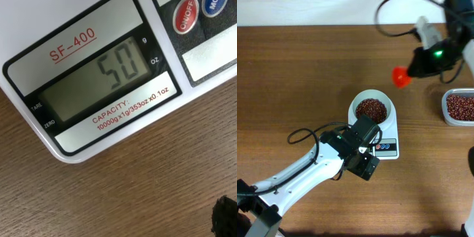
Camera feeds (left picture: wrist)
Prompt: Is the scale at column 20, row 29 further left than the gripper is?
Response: yes

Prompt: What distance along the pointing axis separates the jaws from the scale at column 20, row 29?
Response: roughly 40 millimetres

